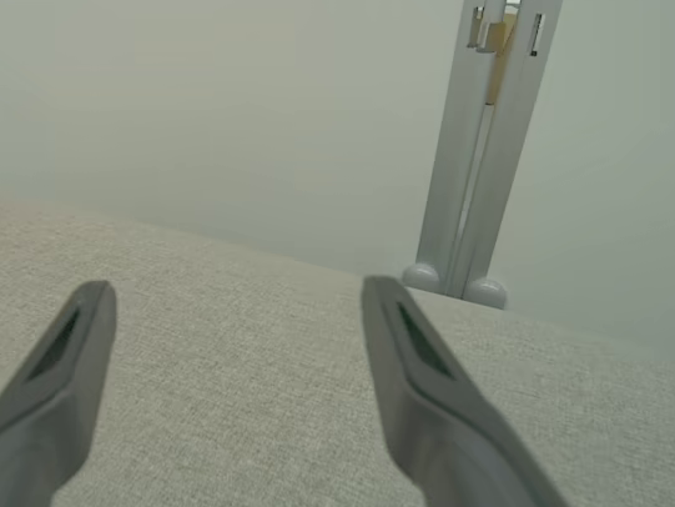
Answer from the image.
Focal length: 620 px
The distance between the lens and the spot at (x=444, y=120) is 24.8 inches.
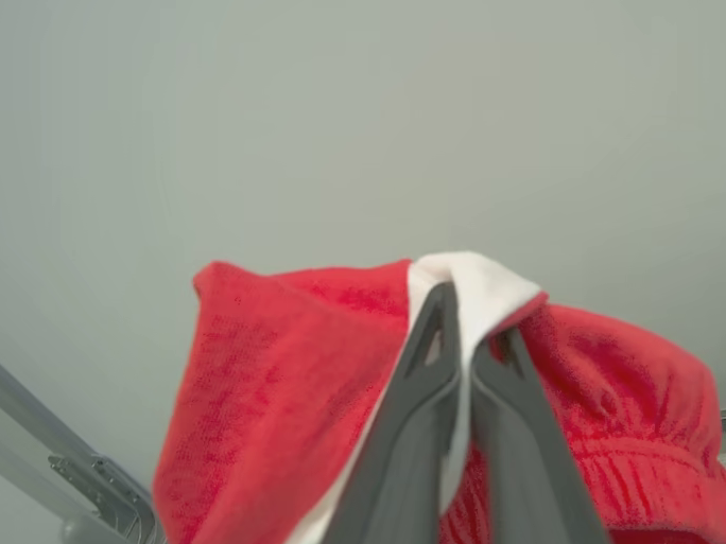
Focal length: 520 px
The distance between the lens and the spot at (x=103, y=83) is 19.3 inches.
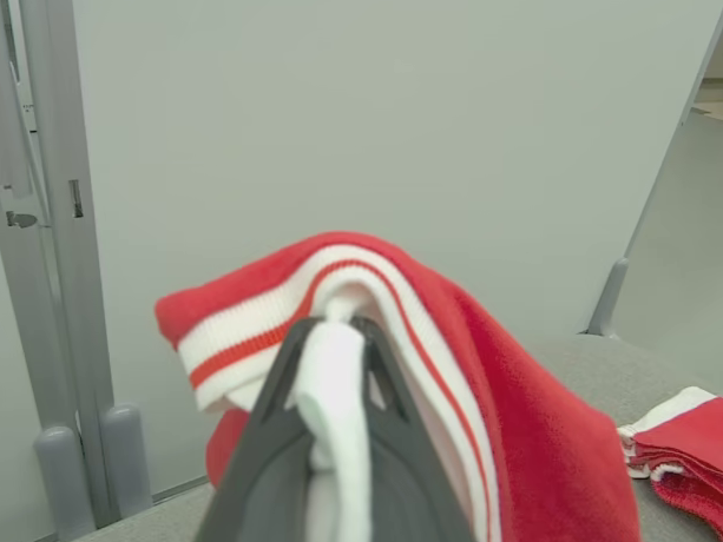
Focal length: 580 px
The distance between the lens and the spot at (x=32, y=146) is 17.6 inches.
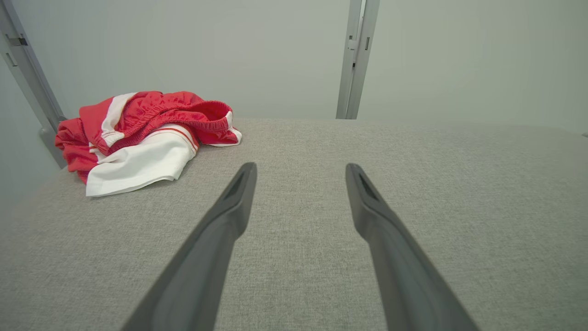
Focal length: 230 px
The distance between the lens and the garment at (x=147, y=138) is 11.7 inches.
